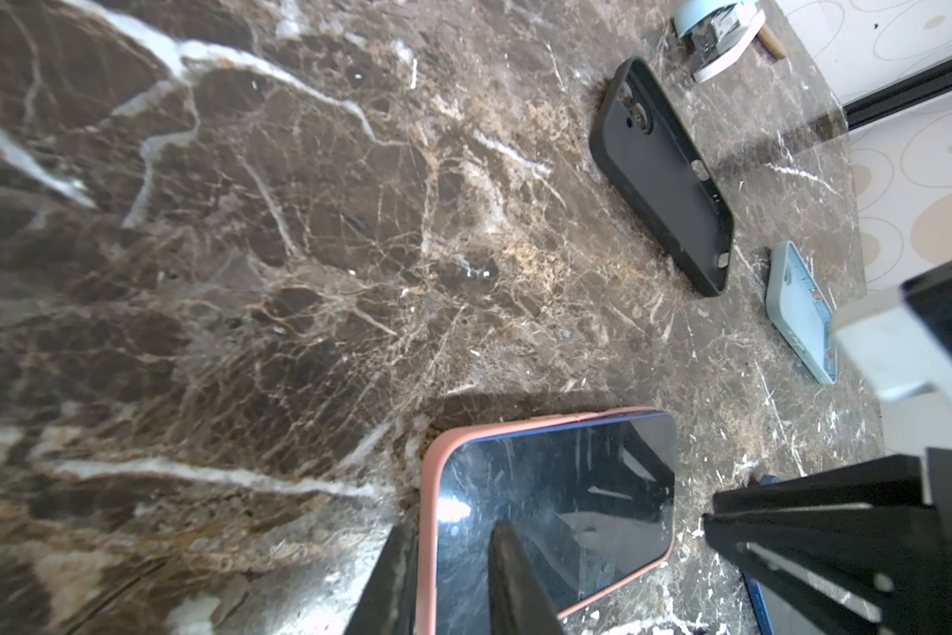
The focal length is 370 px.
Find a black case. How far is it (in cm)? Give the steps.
Location: (642, 146)
Opposite edges: (607, 89), (723, 289)
Apparent size = sqrt((723 - 607)**2 + (289 - 89)**2) = 231 px
Actual size ~ 15.5 cm
Distance from the camera = focal length * actual size / apparent size = 370 * 15.5 / 231 = 24.8 cm
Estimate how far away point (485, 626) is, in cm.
13.1
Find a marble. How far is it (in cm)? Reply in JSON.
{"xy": [287, 243], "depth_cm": 11.8}
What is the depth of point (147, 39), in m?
0.104
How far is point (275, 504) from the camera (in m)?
0.109
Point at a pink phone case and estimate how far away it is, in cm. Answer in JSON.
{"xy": [457, 436], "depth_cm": 13.0}
